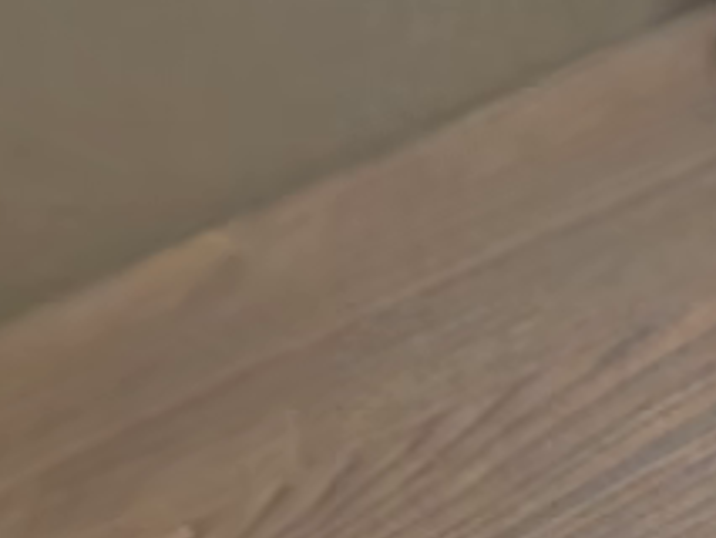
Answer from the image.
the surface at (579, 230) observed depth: 47.5 centimetres
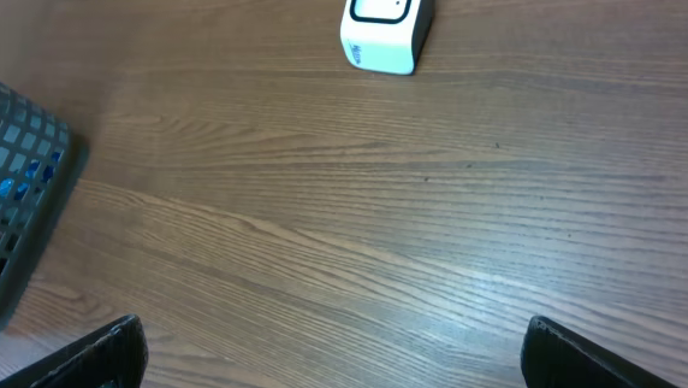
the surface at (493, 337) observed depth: 35.6 centimetres
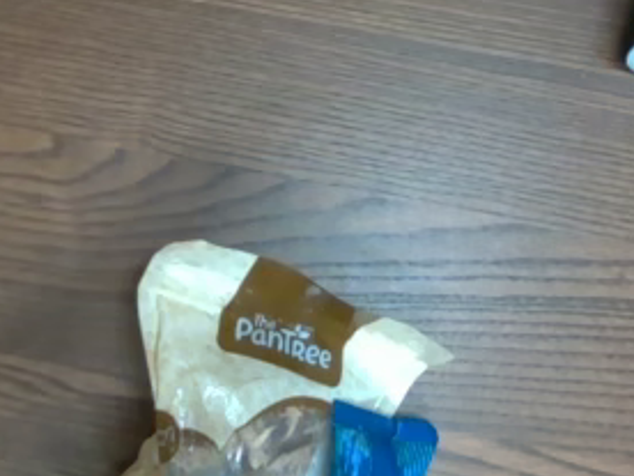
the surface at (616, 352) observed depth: 42.6 centimetres
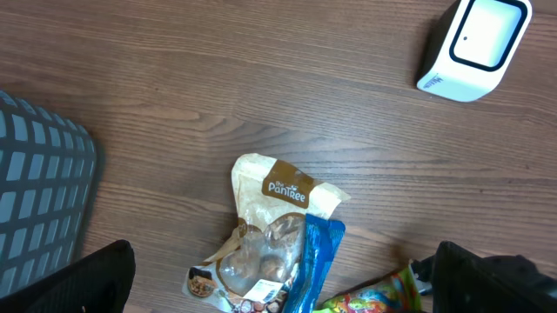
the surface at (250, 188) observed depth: 36.1 centimetres
